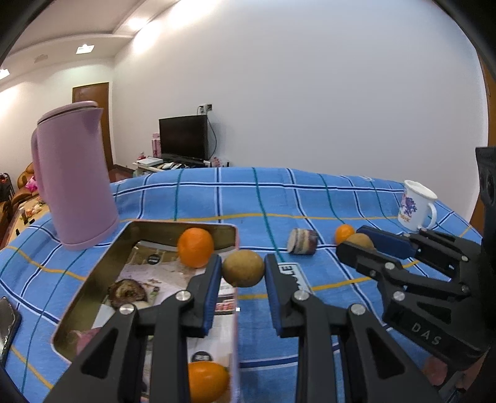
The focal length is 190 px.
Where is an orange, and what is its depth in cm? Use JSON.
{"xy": [195, 242], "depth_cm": 20.4}
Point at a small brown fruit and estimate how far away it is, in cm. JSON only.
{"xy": [243, 269], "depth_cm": 10.8}
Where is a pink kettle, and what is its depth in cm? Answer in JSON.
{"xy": [88, 211], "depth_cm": 22.4}
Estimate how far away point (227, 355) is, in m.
0.126
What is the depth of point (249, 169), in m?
0.396
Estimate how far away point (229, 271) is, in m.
0.109
